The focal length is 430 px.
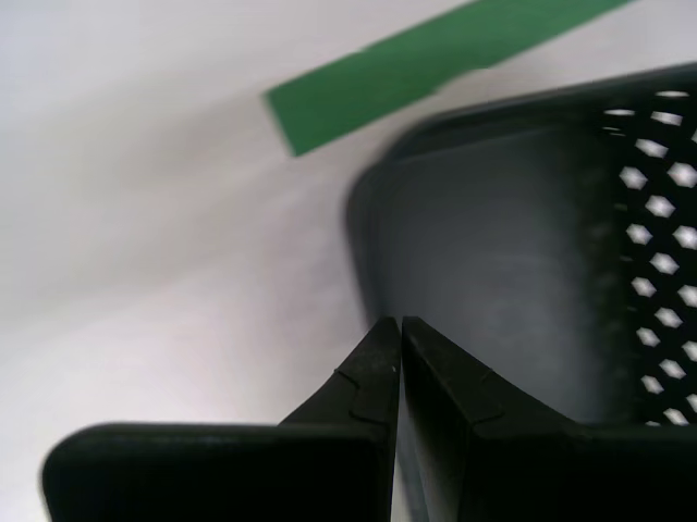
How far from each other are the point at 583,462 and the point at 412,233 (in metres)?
0.14

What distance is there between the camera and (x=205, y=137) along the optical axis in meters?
0.15

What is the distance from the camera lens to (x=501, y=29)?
0.543ft

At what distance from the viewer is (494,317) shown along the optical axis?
18.4 cm

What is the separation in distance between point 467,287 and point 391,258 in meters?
0.04

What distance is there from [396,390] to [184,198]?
4.57 inches

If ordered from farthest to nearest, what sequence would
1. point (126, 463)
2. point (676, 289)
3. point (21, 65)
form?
point (676, 289)
point (21, 65)
point (126, 463)

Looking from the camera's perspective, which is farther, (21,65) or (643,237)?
(643,237)

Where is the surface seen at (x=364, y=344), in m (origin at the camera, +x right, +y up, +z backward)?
(0.001, -0.016, -0.086)

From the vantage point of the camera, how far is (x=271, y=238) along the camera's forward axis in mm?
159

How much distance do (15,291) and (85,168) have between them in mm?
49

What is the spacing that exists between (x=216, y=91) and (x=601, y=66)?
0.16 meters

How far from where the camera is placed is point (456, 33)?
16.2 cm

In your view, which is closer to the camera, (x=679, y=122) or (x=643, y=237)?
(x=679, y=122)

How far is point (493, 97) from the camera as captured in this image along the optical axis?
6.66 inches

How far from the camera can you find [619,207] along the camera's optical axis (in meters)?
0.18

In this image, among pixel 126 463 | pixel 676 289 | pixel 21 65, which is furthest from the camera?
pixel 676 289

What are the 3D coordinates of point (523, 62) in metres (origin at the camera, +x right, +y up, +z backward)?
(0.066, 0.081, -0.169)

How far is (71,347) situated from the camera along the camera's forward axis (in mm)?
150

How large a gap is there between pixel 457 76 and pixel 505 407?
141mm

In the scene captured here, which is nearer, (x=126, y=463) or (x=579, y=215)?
(x=126, y=463)

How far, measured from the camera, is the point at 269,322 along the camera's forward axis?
0.16 meters

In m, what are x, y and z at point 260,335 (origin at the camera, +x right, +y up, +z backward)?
(-0.037, -0.027, -0.164)
